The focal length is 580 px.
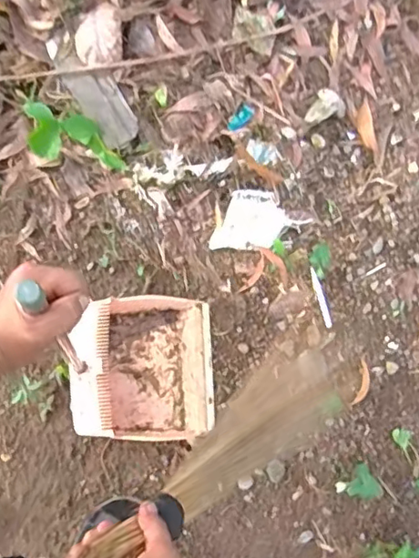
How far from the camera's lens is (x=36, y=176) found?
125.0 cm

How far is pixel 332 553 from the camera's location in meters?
1.03

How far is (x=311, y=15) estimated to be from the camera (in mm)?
1262

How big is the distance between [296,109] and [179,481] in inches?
36.48

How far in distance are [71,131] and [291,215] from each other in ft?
1.57

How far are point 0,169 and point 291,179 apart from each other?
612 millimetres

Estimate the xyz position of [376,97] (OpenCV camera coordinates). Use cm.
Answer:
(35.8, -38.2, 127.6)

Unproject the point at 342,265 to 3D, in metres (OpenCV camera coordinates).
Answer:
(0.273, -0.024, 1.191)

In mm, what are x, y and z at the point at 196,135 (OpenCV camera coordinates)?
(-27, -291, 1224)

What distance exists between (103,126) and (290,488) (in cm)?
81.7

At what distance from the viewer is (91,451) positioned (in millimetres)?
1120

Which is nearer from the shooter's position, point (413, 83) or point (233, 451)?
point (233, 451)

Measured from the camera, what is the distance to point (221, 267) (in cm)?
118.9

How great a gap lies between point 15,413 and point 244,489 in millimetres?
469

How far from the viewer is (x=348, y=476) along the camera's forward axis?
107.0cm

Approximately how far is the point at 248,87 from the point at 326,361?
23.41 inches

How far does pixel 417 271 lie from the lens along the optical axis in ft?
3.88

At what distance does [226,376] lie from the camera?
1133 mm

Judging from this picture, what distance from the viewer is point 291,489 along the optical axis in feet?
3.50

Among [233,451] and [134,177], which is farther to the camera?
[134,177]

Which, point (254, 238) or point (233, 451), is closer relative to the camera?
point (233, 451)
